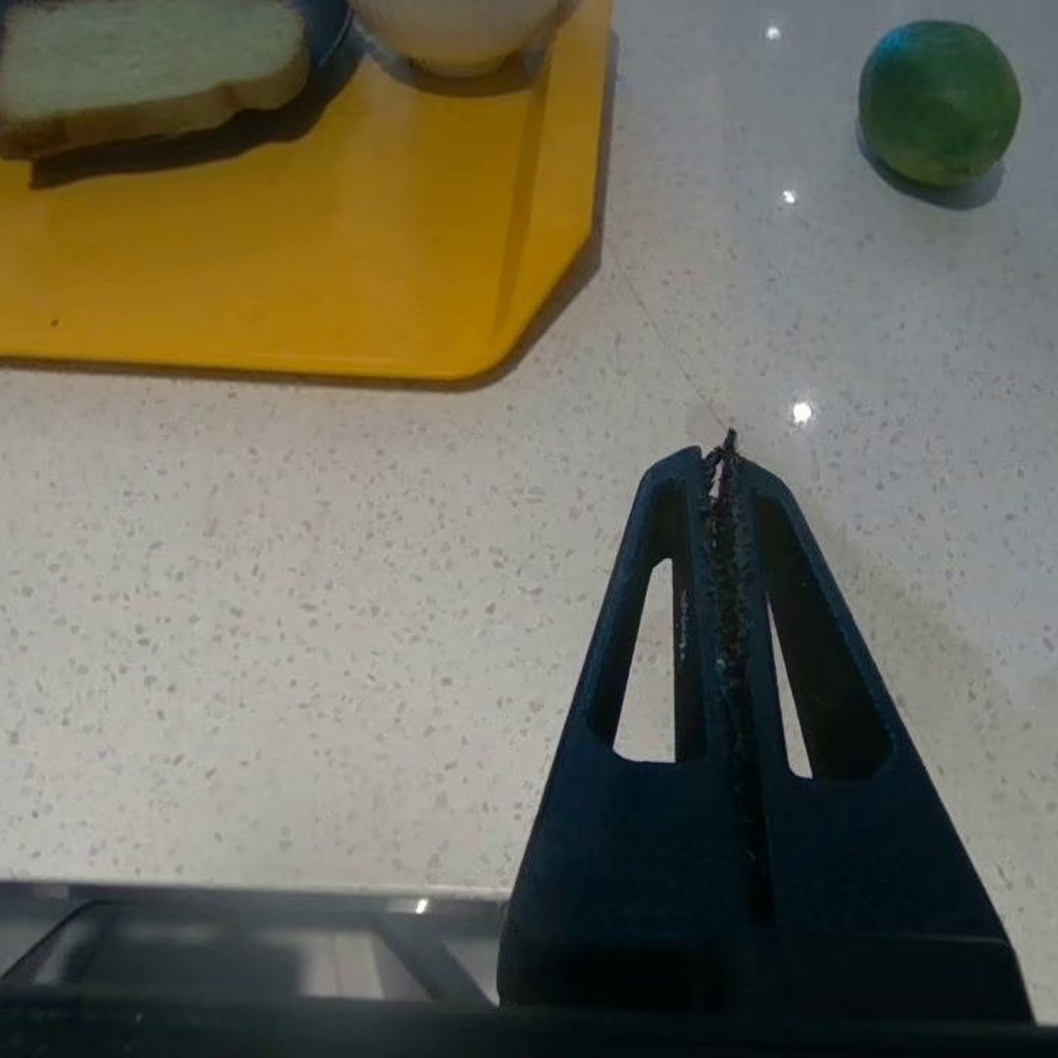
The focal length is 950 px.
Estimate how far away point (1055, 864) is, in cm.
29.9
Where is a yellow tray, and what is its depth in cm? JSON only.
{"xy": [356, 252], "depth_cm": 41.4}
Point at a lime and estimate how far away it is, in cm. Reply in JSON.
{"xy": [938, 100], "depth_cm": 40.7}
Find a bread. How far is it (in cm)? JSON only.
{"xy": [115, 68], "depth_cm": 41.9}
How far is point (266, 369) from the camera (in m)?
0.37
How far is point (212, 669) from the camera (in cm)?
32.0
